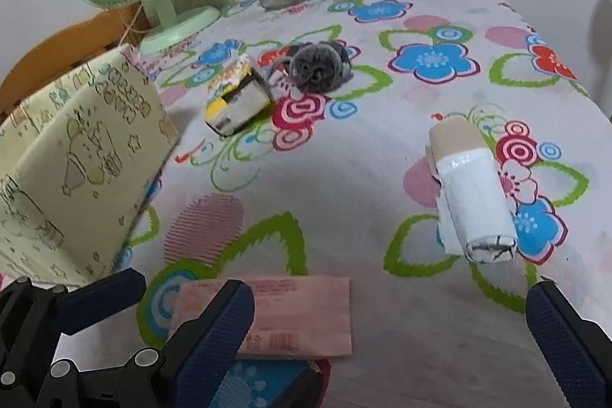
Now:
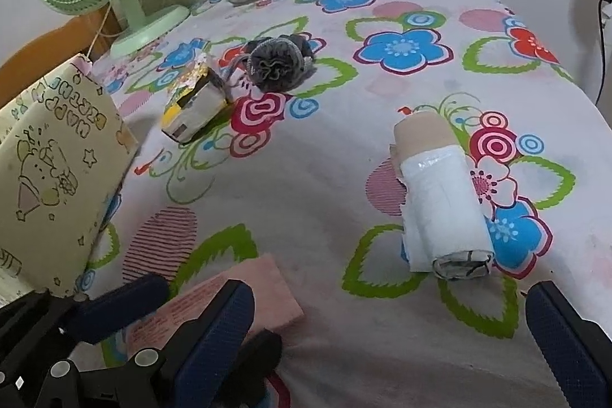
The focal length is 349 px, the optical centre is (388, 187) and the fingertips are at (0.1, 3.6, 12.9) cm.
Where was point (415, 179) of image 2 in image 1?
[449, 176]
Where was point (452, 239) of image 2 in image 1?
[483, 226]
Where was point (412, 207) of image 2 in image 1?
[447, 199]
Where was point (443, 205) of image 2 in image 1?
[474, 198]
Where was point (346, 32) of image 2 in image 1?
[379, 42]
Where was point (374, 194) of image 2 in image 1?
[411, 188]
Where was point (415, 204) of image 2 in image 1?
[449, 197]
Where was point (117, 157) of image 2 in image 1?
[158, 145]
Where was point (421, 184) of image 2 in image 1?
[454, 180]
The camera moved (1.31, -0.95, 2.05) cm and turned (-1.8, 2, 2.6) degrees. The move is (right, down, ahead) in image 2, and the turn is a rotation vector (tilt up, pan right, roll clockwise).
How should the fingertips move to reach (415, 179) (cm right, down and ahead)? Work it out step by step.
In image 1: (449, 176)
Lens distortion: small
Without the rotation = (449, 176) rotated by (1.8, -2, -2.6) degrees = (436, 163)
Parallax in x = 436 - 415 = 21 px
Pixels from centre = 436 - 388 = 48 px
Depth = (focal length * move right - pixels from centre * move ahead) / parallax = (349 * 1.31 - 48 * 2.05) / 21 = (457.19 - 98.4) / 21 = 358.79 / 21 = 17.1 cm
Right of the camera = (x - centre x) * depth / focal length = (415 - 388) * 17.1 / 349 = 1.3 cm
Down from the camera = (y - centre y) * depth / focal length = (179 - 187) * 17.1 / 349 = -0.4 cm
Offset = (right, down, depth) - fingertips = (1.3, -0.4, 17.1) - (0.1, 3.6, 12.9) = (1.2, -4.0, 4.2) cm
Between the fingers? no
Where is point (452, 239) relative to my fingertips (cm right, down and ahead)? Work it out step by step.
In image 1: (483, 226)
Lens distortion: small
Without the rotation = (483, 226) rotated by (1.8, -2, -2.6) degrees = (471, 211)
Parallax in y = 211 - 239 = -28 px
Pixels from centre = 211 - 187 = 24 px
Depth = (focal length * move down - pixels from centre * move ahead) / parallax = (349 * (-0.95) - 24 * 2.05) / (-28) = (-331.55 - 49.2) / (-28) = -380.75 / (-28) = 13.6 cm
Right of the camera = (x - centre x) * depth / focal length = (452 - 388) * 13.6 / 349 = 2.5 cm
Down from the camera = (y - centre y) * depth / focal length = (239 - 187) * 13.6 / 349 = 2.0 cm
Offset = (right, down, depth) - fingertips = (2.5, 2.0, 13.6) - (0.1, 3.6, 12.9) = (2.4, -1.6, 0.7) cm
Between the fingers? maybe
